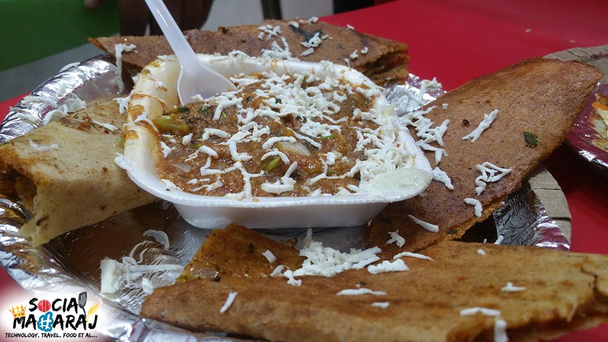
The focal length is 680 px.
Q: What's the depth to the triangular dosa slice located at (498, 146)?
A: approximately 0.255 m
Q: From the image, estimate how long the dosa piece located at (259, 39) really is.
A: approximately 0.148 m
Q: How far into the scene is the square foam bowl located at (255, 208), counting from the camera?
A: approximately 0.215 m
